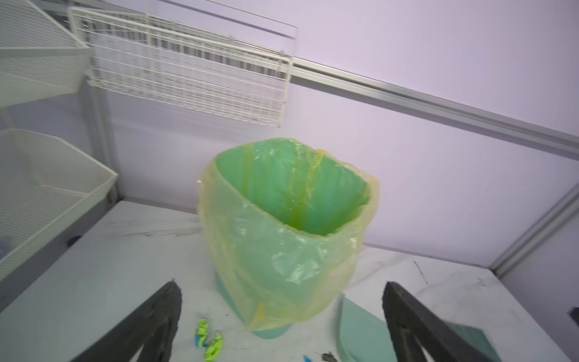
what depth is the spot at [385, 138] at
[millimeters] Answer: 476 millimeters or so.
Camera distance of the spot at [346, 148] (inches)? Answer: I'd say 19.3 inches.
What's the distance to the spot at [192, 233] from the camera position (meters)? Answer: The depth is 0.500 meters.
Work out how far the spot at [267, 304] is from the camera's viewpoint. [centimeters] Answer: Estimated at 23.5 centimeters.
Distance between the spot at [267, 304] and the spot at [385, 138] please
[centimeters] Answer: Estimated: 41.8 centimeters.
